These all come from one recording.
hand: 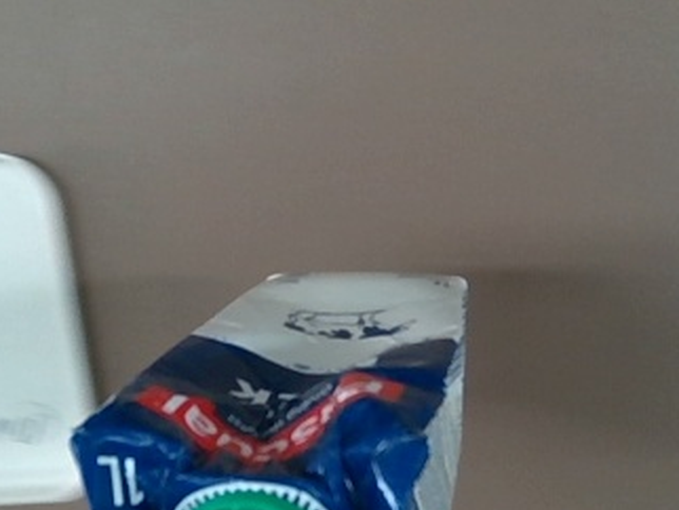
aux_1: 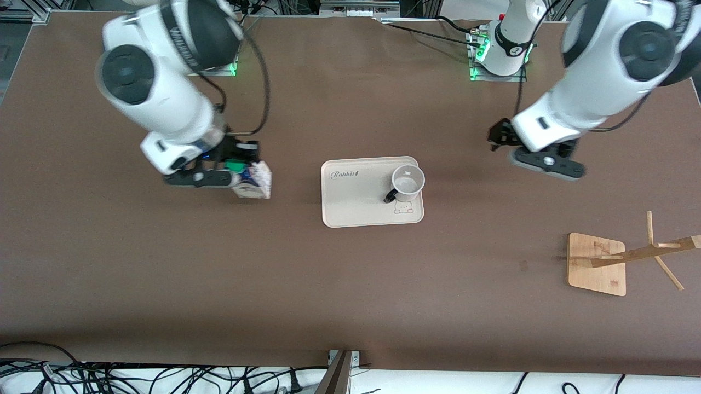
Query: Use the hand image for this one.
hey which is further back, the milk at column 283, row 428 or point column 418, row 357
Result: point column 418, row 357
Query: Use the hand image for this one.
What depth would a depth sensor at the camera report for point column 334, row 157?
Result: 0.469m
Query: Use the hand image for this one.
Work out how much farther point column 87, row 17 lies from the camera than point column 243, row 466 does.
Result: 0.337m
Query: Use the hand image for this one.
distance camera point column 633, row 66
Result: 0.452m
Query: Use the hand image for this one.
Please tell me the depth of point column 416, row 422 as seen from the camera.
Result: 0.132m
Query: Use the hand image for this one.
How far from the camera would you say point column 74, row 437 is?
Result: 0.126m
